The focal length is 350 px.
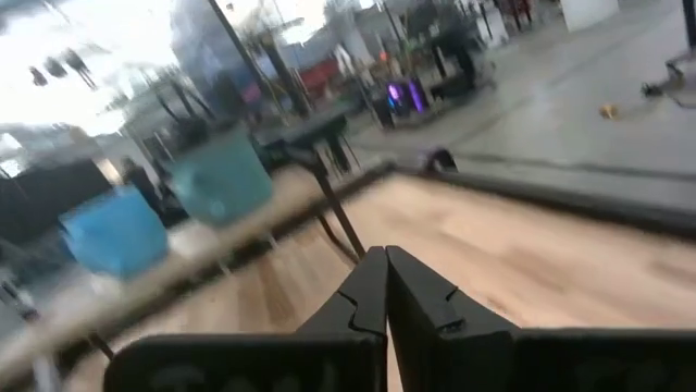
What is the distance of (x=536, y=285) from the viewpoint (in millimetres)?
323

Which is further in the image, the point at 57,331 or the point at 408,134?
the point at 408,134

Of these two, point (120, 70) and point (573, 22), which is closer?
point (120, 70)

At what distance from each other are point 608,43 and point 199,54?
4688 millimetres

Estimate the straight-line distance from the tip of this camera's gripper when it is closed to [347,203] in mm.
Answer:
663

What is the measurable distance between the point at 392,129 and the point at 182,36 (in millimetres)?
4145

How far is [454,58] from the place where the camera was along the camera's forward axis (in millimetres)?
4697

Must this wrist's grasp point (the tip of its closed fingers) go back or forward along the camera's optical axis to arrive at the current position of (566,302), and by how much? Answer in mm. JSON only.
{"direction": "forward", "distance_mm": 184}

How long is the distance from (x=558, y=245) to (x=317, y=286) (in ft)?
1.013

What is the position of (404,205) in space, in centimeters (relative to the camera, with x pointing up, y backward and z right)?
(-1.4, -62.1, 9.6)

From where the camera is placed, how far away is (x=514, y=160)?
256.2 centimetres

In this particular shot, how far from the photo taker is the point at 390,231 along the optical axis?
0.553 meters

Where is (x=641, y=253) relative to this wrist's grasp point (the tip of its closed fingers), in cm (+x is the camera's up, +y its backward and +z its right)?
(-3.0, -19.3, 24.2)

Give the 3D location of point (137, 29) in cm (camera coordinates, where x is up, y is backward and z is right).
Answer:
(172.3, -360.2, -218.7)

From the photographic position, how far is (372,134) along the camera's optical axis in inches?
211.56

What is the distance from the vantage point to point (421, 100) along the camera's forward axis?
4600 millimetres

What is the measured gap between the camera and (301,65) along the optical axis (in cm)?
492.2

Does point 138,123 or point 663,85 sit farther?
point 138,123

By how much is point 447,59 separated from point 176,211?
4.670 metres

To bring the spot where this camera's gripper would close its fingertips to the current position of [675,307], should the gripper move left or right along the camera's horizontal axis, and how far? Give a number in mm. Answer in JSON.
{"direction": "right", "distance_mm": 222}

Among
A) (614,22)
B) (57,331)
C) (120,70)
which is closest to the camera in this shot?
(57,331)

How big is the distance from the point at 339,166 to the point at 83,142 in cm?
372.1

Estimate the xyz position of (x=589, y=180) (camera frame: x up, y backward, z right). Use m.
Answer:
(0.093, -1.931, 1.330)

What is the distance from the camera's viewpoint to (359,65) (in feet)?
16.129

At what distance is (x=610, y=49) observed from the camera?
12.245 ft

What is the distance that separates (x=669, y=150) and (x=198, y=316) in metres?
2.353

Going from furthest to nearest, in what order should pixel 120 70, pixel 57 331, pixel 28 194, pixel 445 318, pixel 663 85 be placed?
1. pixel 120 70
2. pixel 28 194
3. pixel 663 85
4. pixel 57 331
5. pixel 445 318
